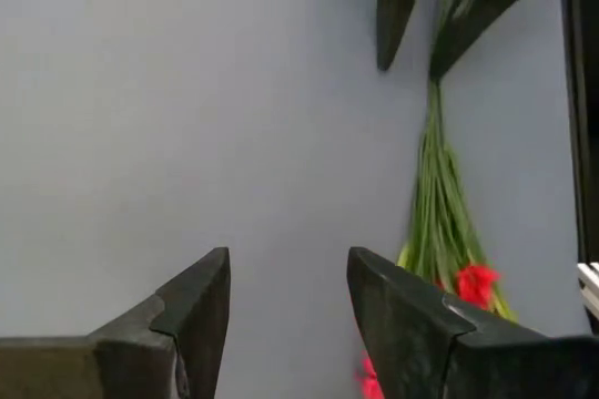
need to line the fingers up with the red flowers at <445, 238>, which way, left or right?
Right.

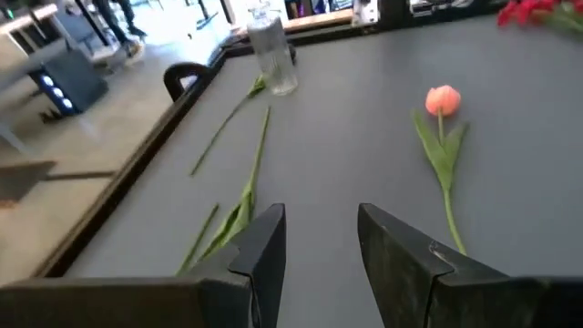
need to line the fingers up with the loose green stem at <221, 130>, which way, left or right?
Left.

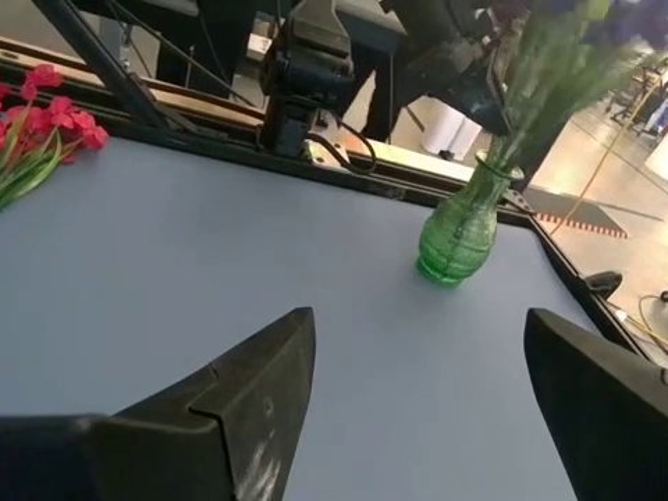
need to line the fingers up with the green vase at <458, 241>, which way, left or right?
Right.

